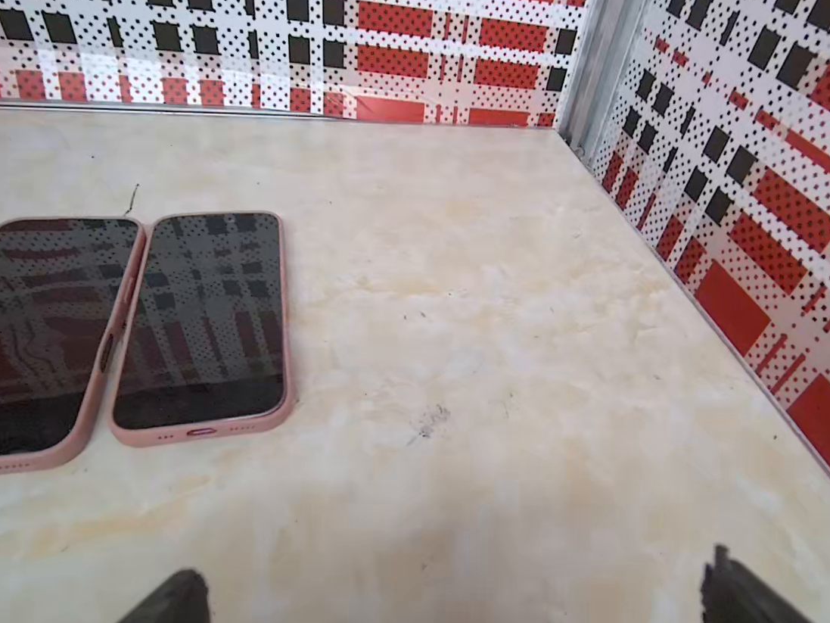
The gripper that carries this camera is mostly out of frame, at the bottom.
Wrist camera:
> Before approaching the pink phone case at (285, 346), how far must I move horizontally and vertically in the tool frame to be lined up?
8.0 centimeters to the left, then 3.6 centimeters down
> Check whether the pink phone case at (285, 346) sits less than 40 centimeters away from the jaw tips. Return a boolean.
true
